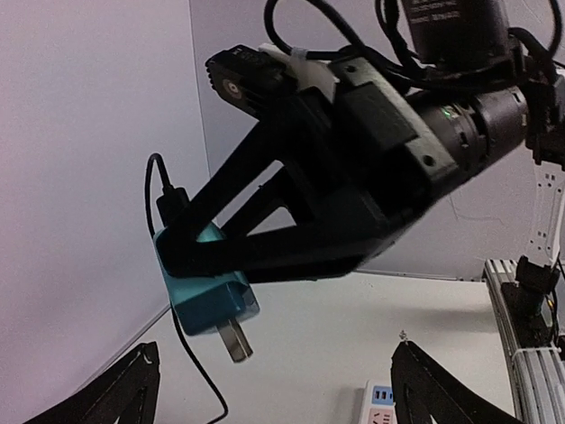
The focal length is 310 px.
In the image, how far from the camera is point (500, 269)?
620 millimetres

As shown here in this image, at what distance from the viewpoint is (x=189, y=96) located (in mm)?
729

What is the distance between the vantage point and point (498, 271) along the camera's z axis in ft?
2.03

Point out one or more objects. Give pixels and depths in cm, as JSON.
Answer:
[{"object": "teal plug", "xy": [211, 306], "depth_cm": 10.6}]

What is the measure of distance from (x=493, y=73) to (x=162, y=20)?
71.8cm

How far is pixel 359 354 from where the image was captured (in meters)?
0.49

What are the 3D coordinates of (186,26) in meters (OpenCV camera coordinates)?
(-0.249, -0.482, 0.672)

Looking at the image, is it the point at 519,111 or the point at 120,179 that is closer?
the point at 519,111

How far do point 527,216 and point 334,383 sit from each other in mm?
582

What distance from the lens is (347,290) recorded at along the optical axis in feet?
2.23

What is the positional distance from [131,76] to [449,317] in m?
0.82

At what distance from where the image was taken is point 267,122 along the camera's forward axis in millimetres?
111

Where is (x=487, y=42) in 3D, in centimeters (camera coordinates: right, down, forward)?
(9.9, -8.0, 10.9)

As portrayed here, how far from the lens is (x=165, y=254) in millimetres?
108

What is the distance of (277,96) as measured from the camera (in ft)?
0.50

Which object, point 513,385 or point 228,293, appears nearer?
point 228,293

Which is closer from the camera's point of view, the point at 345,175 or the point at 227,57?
the point at 345,175

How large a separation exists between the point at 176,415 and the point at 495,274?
2.401 ft
